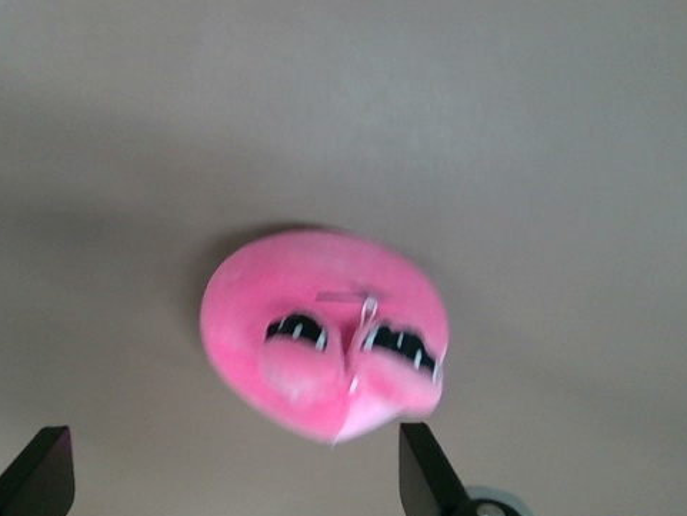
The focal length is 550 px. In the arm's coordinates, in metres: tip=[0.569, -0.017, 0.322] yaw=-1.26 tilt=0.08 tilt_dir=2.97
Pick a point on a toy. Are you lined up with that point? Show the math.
Toy: at (319, 329)
Going straight down, the gripper lands at: (266, 255)
Offset right in the picture ≈ 0.033 m
Offset up in the picture ≈ -0.023 m
Picture right, in the arm's axes = (cos(yaw), sin(yaw)) = (cos(-1.26), sin(-1.26)) = (0.306, -0.952)
Picture up, in the arm's axes = (-sin(yaw), cos(yaw)) = (0.952, 0.306)
Move = offset right × picture right + offset up × picture up = 0.033 × (0.306, -0.952) + (-0.023) × (0.952, 0.306) = (-0.012, -0.038) m
New position = tip + move = (0.569, -0.017) + (-0.012, -0.038) = (0.557, -0.055) m
Length of the move = √((-0.012)² + (-0.038)²) = 0.040 m
Lined up (within 0.02 m)? 0.040 ≥ 0.02, so no
